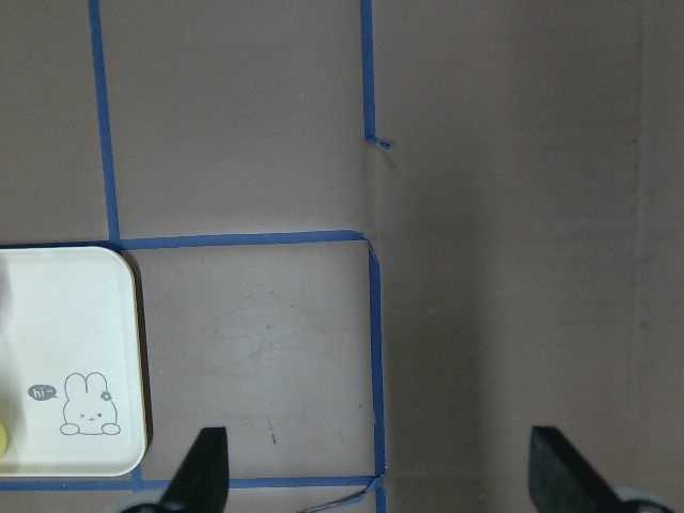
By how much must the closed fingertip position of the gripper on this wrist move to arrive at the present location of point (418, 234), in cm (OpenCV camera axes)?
(5.5, -7.9, 29.3)

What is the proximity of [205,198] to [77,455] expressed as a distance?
287 millimetres

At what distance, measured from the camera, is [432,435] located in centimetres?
47.6

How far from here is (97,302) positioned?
18.41 inches

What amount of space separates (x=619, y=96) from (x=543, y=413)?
29.5 centimetres

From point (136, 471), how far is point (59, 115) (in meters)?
0.35

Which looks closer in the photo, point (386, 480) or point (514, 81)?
point (514, 81)

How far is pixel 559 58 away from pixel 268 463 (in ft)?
1.51

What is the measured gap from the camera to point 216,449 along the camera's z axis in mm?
133

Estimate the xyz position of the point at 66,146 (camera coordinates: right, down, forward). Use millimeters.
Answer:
(-254, -102, 453)

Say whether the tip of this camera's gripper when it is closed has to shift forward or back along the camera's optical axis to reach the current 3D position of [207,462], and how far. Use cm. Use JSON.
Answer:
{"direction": "back", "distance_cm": 3.6}

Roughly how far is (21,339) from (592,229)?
545mm

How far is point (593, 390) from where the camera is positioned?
1.529 ft

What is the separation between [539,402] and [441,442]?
0.10 meters

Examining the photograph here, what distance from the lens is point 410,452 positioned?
1.570 feet

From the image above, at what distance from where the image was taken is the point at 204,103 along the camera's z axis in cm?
44.4

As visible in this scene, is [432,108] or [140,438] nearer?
[432,108]

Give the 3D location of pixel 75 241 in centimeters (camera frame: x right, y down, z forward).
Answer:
(-25.2, -1.6, 46.3)

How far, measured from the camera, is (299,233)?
0.46 meters

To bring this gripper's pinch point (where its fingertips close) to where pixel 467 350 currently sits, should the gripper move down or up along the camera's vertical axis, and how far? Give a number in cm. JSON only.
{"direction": "down", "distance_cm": 2.8}

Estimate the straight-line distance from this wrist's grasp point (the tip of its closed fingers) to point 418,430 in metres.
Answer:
0.34

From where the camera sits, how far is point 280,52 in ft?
1.43

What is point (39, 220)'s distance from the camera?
462 mm

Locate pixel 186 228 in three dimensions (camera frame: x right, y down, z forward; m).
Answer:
(-0.146, -0.028, 0.459)
